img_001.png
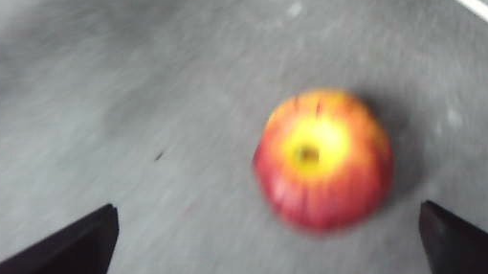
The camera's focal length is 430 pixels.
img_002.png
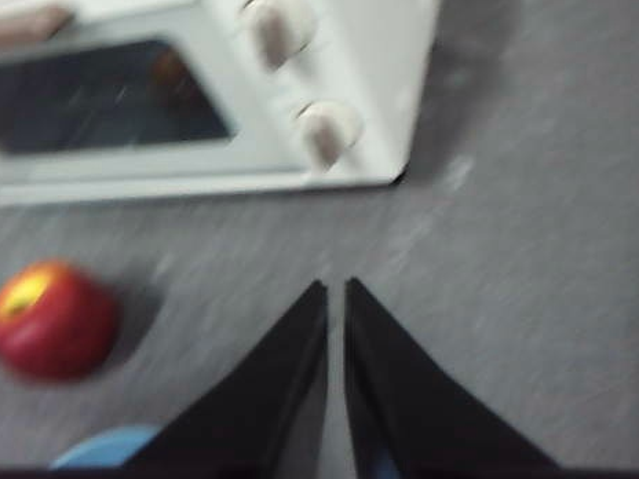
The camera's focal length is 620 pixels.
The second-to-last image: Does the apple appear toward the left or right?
right
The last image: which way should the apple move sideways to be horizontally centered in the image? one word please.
right
